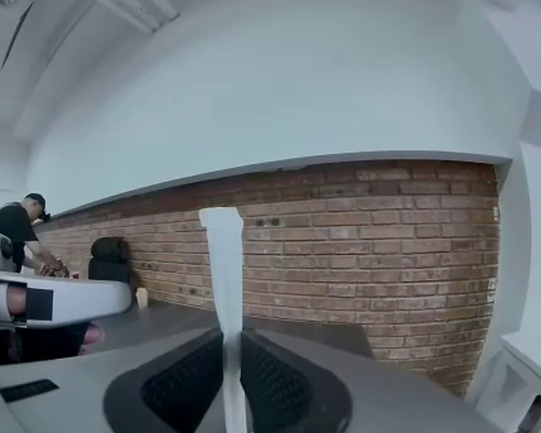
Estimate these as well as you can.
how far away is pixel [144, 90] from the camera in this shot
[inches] Estimated at 36.4 inches.
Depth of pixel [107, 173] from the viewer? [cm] Approximately 95.4 centimetres.
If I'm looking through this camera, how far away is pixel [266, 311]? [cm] Around 79.0 centimetres.
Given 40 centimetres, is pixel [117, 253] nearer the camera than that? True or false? false
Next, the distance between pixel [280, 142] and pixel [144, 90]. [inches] Estimated: 38.4 inches.
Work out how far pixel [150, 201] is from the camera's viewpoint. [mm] Roughly 998 millimetres.
